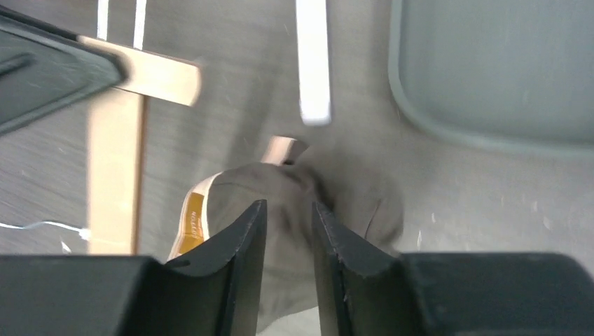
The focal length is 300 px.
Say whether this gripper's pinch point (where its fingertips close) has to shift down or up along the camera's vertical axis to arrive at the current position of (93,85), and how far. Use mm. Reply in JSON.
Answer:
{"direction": "up", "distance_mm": 58}

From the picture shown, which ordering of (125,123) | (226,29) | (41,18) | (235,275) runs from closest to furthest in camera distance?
(235,275)
(125,123)
(226,29)
(41,18)

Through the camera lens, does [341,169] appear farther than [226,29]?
No

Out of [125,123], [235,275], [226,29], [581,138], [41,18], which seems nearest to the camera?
[235,275]

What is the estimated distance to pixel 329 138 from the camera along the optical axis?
1.048 feet

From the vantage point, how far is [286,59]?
0.33 metres

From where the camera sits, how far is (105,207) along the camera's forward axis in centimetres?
17.5

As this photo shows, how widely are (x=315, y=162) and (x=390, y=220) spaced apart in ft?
0.31

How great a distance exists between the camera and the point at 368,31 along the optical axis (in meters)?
0.32

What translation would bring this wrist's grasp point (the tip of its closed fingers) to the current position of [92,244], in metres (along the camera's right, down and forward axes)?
(-0.120, 0.027, 0.035)

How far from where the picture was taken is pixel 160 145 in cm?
36.7

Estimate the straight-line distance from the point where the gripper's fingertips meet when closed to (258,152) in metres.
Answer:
0.19

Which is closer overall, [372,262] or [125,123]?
[372,262]

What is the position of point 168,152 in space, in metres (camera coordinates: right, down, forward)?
(-0.150, -0.023, 0.364)

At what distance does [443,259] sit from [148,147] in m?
0.39

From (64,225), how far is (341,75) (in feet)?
1.31

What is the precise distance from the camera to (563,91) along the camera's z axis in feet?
0.89

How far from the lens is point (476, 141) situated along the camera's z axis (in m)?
0.23

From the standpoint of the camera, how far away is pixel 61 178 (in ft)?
1.31

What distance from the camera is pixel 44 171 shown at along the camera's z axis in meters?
0.41

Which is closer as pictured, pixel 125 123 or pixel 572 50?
pixel 125 123

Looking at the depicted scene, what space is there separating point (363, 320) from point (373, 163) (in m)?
0.27

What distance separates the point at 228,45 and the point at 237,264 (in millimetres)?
332

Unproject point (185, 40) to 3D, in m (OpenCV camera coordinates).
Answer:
(-0.131, -0.159, 0.365)

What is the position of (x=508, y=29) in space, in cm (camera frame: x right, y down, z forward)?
(20.3, -13.5, 28.3)

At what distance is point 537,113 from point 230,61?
0.32 m

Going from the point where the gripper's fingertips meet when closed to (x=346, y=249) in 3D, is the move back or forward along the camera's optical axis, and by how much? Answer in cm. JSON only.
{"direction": "back", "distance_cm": 6.4}
